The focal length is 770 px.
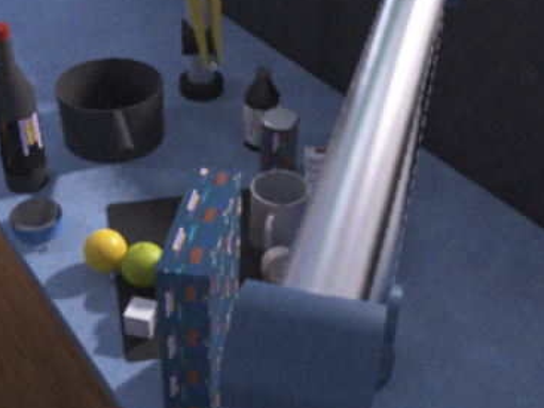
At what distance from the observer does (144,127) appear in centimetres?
140.0

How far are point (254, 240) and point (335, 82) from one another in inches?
21.21

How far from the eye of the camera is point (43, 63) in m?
1.702

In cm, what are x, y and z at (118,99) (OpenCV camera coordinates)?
(-31.3, -21.3, 154.8)

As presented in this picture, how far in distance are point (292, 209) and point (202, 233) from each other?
373 millimetres

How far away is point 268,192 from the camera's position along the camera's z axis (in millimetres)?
1268

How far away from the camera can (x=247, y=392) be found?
419mm

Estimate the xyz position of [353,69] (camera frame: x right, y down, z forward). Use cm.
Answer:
(16.5, -27.5, 158.5)

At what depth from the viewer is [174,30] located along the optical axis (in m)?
1.852

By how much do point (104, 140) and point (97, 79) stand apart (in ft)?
0.625

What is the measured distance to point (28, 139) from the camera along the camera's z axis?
1.273 meters

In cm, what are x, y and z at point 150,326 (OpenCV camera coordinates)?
(-17.1, 17.3, 107.8)

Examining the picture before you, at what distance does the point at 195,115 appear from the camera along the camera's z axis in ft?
5.110

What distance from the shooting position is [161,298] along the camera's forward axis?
0.804 meters

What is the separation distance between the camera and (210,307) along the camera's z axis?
31.60 inches
